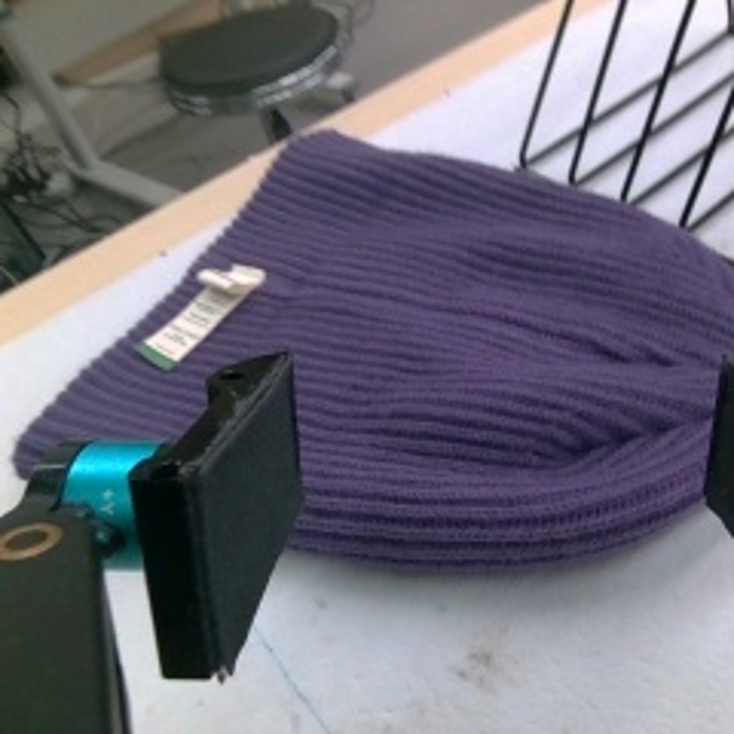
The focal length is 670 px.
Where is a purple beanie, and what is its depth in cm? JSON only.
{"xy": [466, 380], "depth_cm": 22.3}
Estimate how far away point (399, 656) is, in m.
0.195
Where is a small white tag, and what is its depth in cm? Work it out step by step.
Pixel: (206, 313)
Edges: (148, 355), (241, 266)
Size in the image = √((241 − 148)² + (355 − 266)²) = 129 px
True size ≈ 5.5 cm
Distance = focal length × true size ÷ size in the image = 670 × 5.5 ÷ 129 = 28.6 cm
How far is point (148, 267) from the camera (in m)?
0.343
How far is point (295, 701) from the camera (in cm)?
19.1
